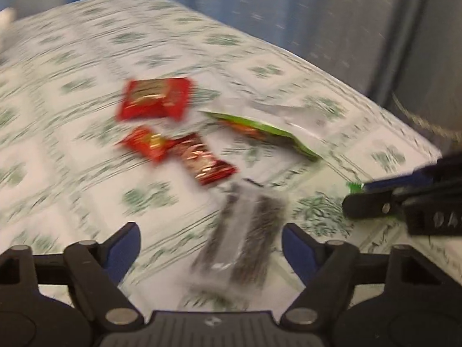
**Question:** Estimate the actual length of the red packet at (x=157, y=97). Reply in plain English.
**Answer:** Physically, the red packet at (x=157, y=97) is about 0.062 m in length.

**Question:** What's the actual width across the red packet at (x=157, y=97)? Reply in plain English.
**Answer:** A gripper closing on the red packet at (x=157, y=97) needs an opening of about 0.037 m.

